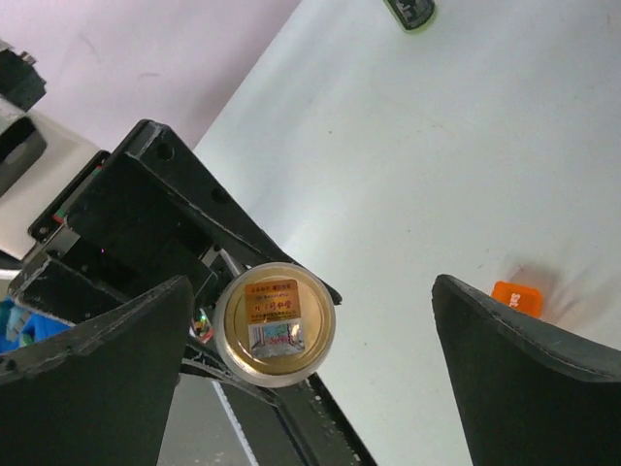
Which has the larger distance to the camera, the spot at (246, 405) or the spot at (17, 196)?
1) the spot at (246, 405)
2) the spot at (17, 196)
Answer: 1)
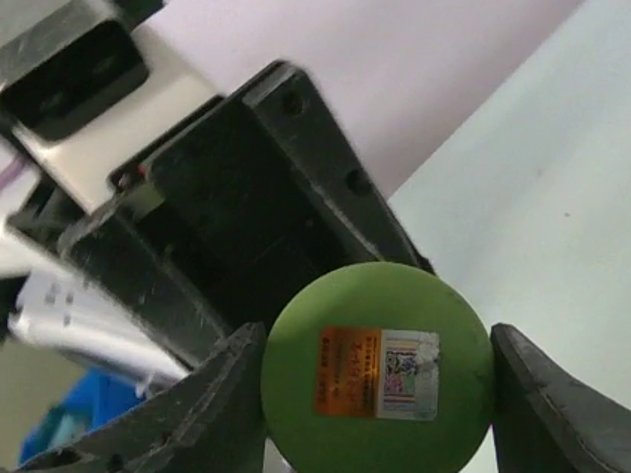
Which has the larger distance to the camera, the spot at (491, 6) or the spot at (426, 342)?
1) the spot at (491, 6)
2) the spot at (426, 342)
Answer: 1)
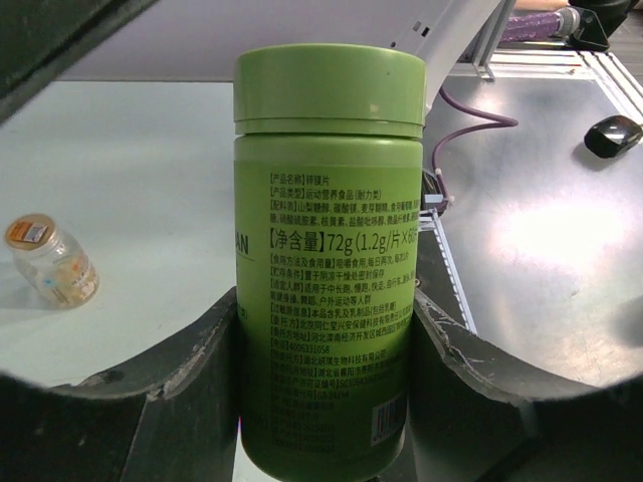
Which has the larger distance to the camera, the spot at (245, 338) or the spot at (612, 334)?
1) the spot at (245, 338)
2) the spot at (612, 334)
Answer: 2)
